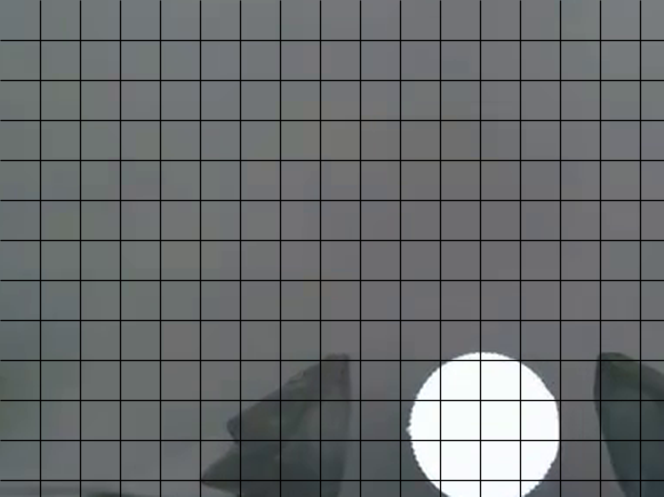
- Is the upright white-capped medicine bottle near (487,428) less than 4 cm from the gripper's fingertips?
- Yep.
